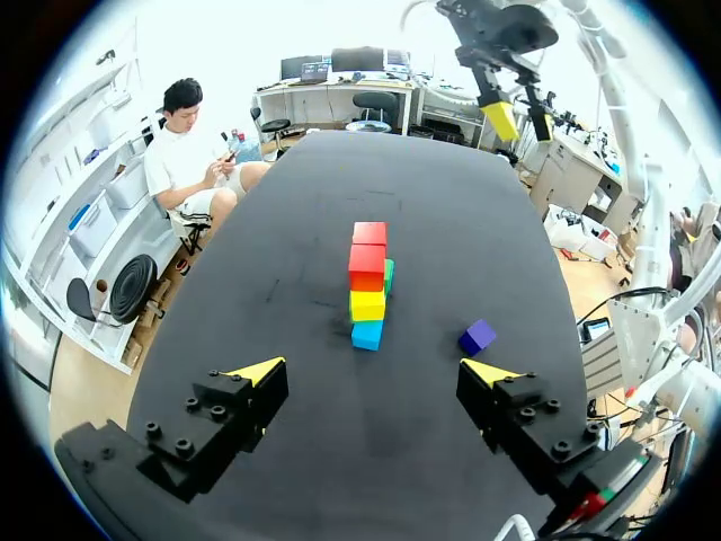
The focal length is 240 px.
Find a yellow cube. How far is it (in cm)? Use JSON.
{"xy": [366, 303], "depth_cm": 21.4}
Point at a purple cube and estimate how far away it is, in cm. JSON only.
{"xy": [477, 338], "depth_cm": 25.4}
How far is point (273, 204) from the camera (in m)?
0.44
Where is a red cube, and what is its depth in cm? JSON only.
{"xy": [366, 265], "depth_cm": 20.2}
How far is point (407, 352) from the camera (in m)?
0.28
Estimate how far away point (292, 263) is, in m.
0.35
